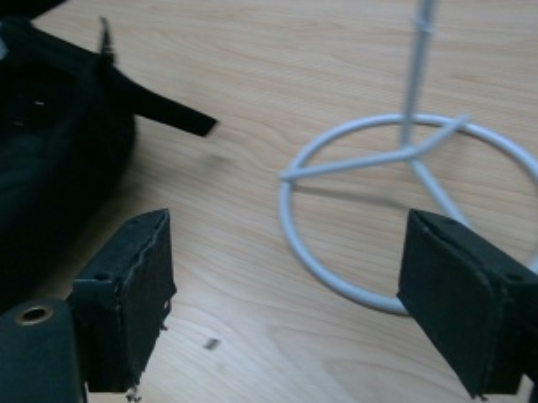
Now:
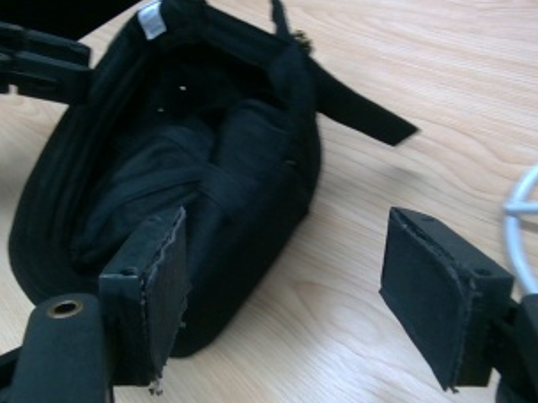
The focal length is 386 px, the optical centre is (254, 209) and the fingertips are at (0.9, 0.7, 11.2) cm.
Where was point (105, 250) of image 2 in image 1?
out of view
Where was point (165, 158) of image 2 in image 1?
[12, 162]
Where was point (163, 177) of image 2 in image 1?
[9, 178]
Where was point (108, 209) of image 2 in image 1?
out of view
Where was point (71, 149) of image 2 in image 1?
out of view
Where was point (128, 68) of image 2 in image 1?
out of view
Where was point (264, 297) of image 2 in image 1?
[79, 260]
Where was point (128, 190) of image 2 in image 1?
out of view
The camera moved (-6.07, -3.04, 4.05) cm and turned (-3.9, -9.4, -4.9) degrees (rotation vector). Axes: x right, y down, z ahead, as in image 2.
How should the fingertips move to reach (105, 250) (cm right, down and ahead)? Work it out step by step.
In image 1: out of view, so can't triangulate
Depth ≈ 21.4 cm
Right of the camera = (x − centre x) × depth ÷ focal length = (105 − 254) × 21.4 ÷ 386 = -8.3 cm
Down from the camera = (y − centre y) × depth ÷ focal length = (250 − 209) × 21.4 ÷ 386 = 2.3 cm
Offset = (right, down, depth) − fingertips = (-8.3, 2.3, 21.4) − (0.9, 0.7, 11.2) = (-9.2, 1.6, 10.2) cm
Between the fingers? no
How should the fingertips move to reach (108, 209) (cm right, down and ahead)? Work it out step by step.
In image 1: out of view, so can't triangulate
Depth ≈ 21.9 cm
Right of the camera = (x − centre x) × depth ÷ focal length = (108 − 254) × 21.9 ÷ 386 = -8.3 cm
Down from the camera = (y − centre y) × depth ÷ focal length = (209 − 209) × 21.9 ÷ 386 = 0.0 cm
Offset = (right, down, depth) − fingertips = (-8.3, 0.0, 21.9) − (0.9, 0.7, 11.2) = (-9.2, -0.7, 10.7) cm
Between the fingers? no
